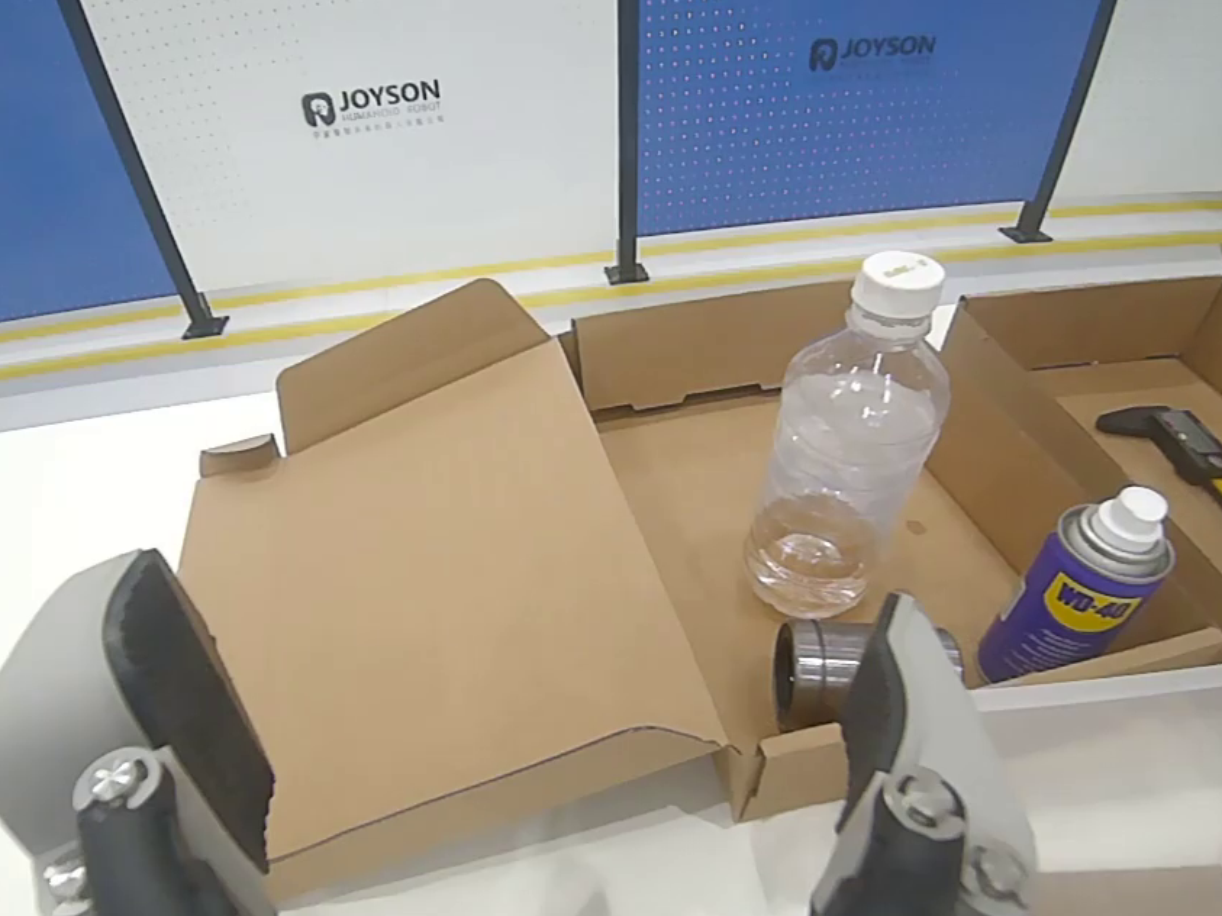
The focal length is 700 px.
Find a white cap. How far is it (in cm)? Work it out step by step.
Location: (899, 283)
Endpoints: (858, 277), (940, 293)
Apparent size = sqrt((940 - 858)**2 + (293 - 277)**2) = 84 px
Real size ~ 2.9 cm
Distance = focal length * real size / apparent size = 700 * 2.9 / 84 = 24.2 cm
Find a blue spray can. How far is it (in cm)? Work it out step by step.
Location: (1105, 554)
Endpoints: (1036, 555), (1120, 625)
Apparent size = sqrt((1120 - 1036)**2 + (625 - 555)**2) = 109 px
Real size ~ 4.1 cm
Distance = focal length * real size / apparent size = 700 * 4.1 / 109 = 26.3 cm
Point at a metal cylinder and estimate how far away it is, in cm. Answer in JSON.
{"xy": [815, 655], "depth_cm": 29.7}
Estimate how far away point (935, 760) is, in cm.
9.1
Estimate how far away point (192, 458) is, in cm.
50.7
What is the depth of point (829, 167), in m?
2.149
